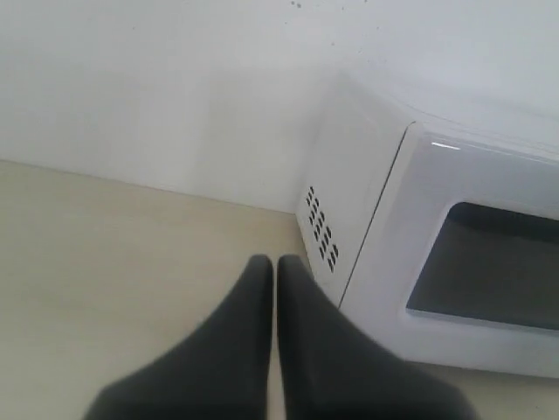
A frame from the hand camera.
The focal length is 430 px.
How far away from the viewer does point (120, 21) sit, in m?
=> 0.576
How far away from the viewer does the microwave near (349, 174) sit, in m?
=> 0.487
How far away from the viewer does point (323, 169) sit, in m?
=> 0.593
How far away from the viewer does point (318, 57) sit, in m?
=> 0.611
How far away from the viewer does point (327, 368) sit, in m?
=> 0.062
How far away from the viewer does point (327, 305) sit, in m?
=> 0.089
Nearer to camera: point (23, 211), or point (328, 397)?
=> point (328, 397)
